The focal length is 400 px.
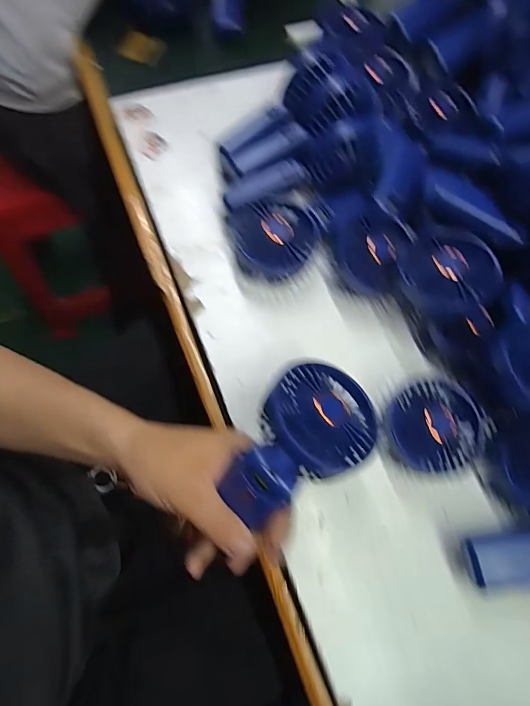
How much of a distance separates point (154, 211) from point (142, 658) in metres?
0.468

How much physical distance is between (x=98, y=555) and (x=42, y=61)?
2.099 feet

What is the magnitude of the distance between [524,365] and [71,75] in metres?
0.694

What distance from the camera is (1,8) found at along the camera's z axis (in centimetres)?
51.6

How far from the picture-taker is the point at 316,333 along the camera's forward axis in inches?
15.67

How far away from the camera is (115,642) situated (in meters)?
0.406

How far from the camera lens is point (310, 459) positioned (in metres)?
0.258

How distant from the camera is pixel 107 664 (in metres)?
0.394

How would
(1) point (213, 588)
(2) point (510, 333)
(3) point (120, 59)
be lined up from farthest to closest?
(3) point (120, 59) → (1) point (213, 588) → (2) point (510, 333)

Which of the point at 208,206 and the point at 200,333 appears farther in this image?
the point at 208,206

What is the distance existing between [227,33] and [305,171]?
0.312m

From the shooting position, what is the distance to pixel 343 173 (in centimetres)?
42.4

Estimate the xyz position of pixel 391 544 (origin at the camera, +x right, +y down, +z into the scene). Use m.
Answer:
(0.113, 0.171, 0.351)

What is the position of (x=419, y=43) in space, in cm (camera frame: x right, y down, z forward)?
(19.8, -39.6, 50.9)

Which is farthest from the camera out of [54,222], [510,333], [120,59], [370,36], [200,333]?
[54,222]

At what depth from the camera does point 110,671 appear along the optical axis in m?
0.390

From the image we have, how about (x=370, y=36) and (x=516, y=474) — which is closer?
(x=516, y=474)

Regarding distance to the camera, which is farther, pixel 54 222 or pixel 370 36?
pixel 54 222

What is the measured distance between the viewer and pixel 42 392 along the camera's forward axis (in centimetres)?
32.3

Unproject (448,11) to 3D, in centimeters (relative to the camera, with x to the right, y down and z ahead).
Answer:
(22.8, -42.4, 49.3)

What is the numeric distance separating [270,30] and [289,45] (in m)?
0.032

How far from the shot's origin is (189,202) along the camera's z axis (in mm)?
459

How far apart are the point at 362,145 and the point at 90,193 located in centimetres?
71.5
